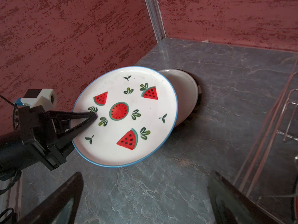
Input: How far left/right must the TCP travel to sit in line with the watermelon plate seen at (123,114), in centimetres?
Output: left 3.5 centimetres
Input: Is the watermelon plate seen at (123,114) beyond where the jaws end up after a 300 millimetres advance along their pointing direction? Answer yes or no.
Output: no
